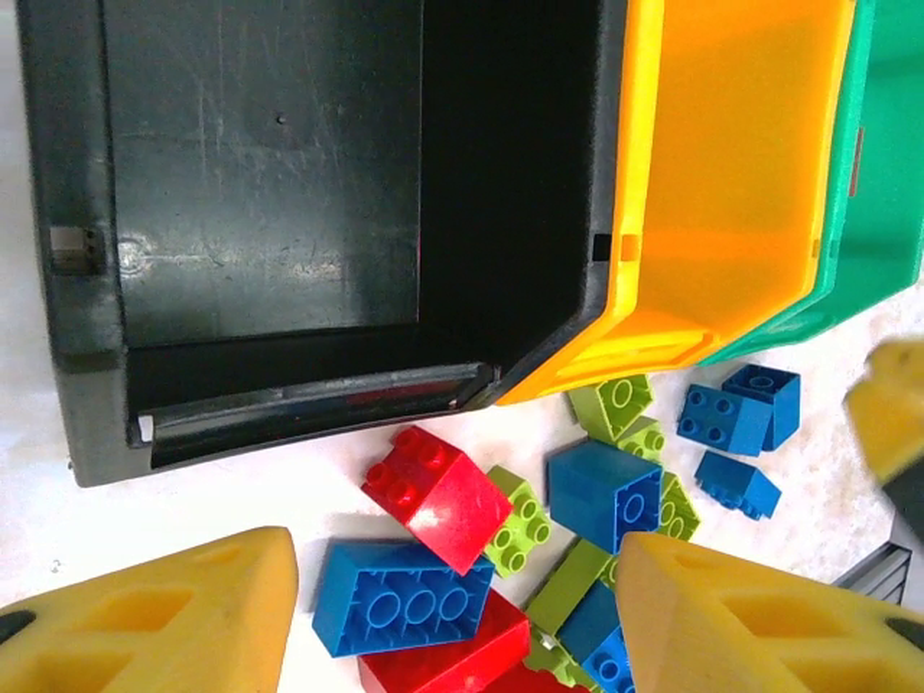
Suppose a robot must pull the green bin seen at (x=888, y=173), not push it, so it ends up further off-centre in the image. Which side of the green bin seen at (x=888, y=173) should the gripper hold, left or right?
right
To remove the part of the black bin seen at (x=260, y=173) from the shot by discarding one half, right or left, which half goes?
left
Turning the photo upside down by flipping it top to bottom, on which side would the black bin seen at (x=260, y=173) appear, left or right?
left
